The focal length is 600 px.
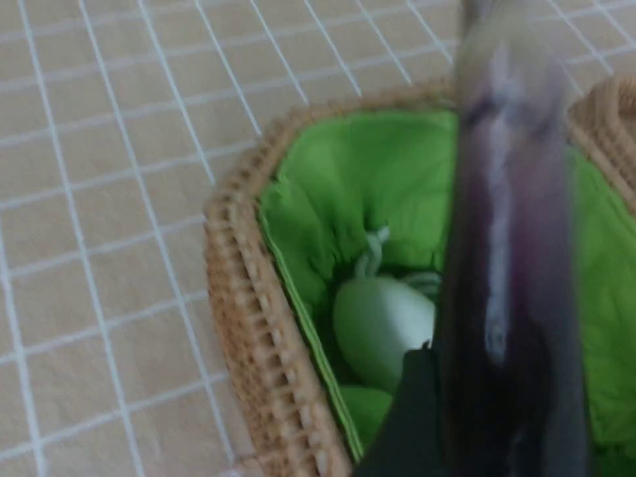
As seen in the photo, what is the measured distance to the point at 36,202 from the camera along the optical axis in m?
0.36

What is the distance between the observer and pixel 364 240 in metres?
0.30

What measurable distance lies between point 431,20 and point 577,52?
123mm

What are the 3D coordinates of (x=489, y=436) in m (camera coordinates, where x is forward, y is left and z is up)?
(0.088, -0.025, -0.030)

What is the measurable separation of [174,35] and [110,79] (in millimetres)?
61

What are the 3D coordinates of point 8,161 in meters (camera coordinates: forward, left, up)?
(0.380, 0.186, 0.046)

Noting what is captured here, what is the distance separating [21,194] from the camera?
0.37 meters

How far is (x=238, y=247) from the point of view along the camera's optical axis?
219mm

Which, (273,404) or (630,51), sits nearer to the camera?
(273,404)

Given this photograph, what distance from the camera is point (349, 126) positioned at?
10.19 inches

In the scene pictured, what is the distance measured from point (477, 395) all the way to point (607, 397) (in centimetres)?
20.3

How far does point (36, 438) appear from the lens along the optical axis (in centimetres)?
29.3

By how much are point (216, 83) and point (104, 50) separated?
0.08 meters

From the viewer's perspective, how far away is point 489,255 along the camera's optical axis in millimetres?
101

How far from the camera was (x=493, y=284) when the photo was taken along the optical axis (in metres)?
0.10

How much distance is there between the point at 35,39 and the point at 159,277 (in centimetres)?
21.6

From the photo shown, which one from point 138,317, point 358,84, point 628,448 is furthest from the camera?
point 358,84

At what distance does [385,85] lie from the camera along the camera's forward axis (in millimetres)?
444

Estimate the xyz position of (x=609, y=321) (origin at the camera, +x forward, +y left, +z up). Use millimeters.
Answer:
(246, -123, -35)

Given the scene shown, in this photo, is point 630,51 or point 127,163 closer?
point 127,163

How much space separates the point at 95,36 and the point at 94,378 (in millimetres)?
257

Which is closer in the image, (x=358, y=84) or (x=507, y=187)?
(x=507, y=187)

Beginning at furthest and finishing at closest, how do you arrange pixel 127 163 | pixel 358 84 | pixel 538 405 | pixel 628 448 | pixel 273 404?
pixel 358 84 → pixel 127 163 → pixel 628 448 → pixel 273 404 → pixel 538 405
